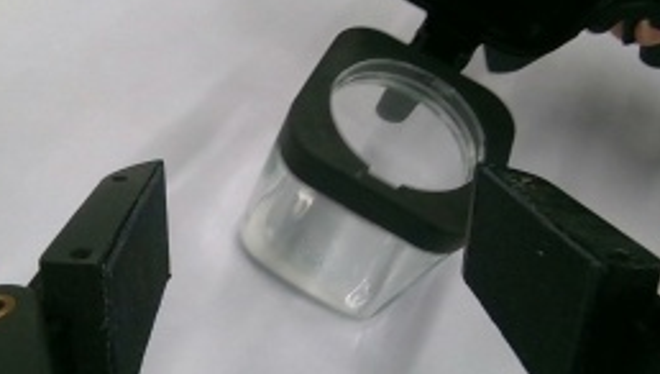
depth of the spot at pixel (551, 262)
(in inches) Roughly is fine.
3 inches.

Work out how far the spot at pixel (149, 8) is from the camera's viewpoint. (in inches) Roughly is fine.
12 inches.

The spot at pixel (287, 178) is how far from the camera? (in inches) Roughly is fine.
7 inches.

